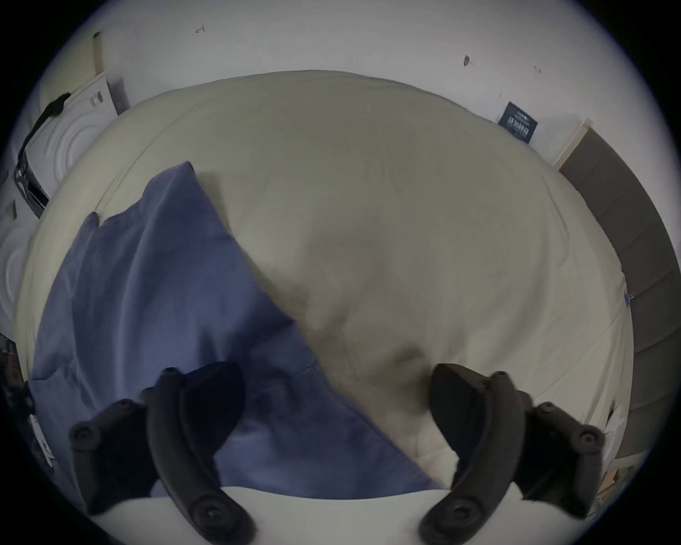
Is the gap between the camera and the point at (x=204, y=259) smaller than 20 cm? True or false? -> True.
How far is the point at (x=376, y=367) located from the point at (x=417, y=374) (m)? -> Looks like 0.022 m.
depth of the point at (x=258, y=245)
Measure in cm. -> Somewhere near 10.2 cm.
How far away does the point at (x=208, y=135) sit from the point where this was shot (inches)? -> It's about 6.0 in away.
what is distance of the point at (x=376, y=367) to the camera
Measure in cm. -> 8.3 cm from the camera.
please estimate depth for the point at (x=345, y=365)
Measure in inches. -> Close to 3.2 in.
